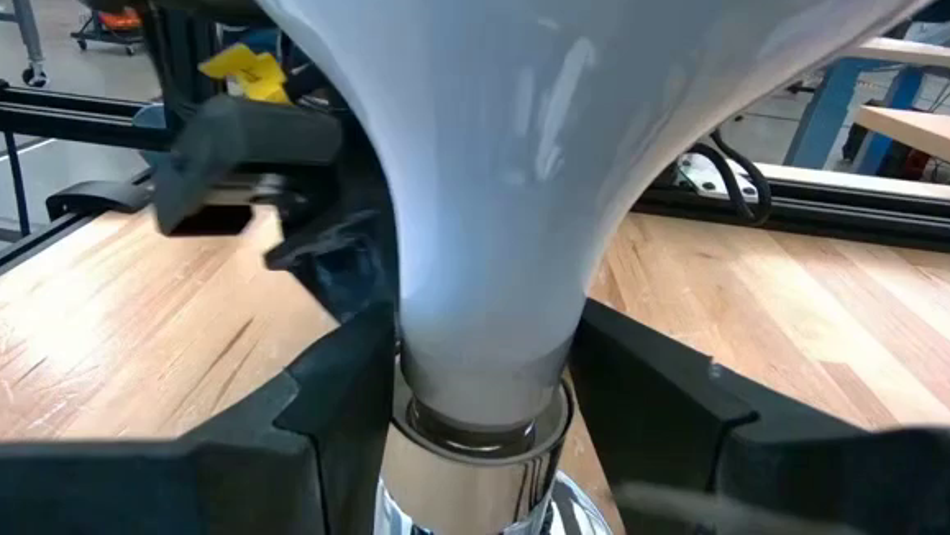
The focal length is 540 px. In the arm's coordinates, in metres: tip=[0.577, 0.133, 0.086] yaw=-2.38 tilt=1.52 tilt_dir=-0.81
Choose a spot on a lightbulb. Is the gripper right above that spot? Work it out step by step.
Lightbulb: at (484, 191)
Where the gripper would land: below the image
Gap right in the image: about -0.008 m
Gap up in the image: about -0.026 m, ignoring height (the point only appears above the landing spot because of the viewpoint)
Image right, in the arm's axes = (cos(yaw), sin(yaw)) = (cos(-2.38), sin(-2.38)) = (-0.724, -0.690)
Image up, in the arm's axes = (-sin(yaw), cos(yaw)) = (0.690, -0.724)
Move = gap right * image right + gap up * image up = -0.008 * (-0.724, -0.690) + (-0.026) * (0.690, -0.724) = (-0.012, 0.024) m
New position = tip + move = (0.577, 0.133) + (-0.012, 0.024) = (0.565, 0.157) m
Distance to move = sqrt((-0.012)^2 + 0.024^2) = 0.027 m
Lined up (within 0.02 m)? 0.027 >= 0.02, so no
